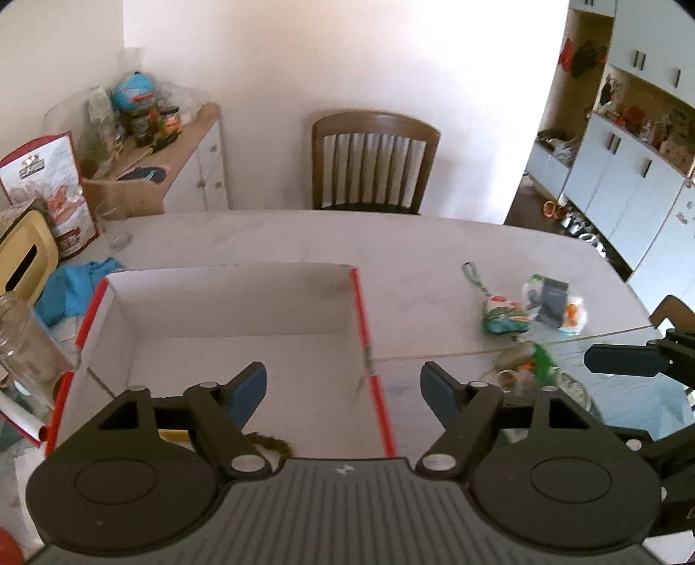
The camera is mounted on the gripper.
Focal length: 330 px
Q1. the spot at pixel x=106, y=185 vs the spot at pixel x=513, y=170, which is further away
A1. the spot at pixel x=513, y=170

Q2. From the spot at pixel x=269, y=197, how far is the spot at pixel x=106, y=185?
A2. 0.769 m

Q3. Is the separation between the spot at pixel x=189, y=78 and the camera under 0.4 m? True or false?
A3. false

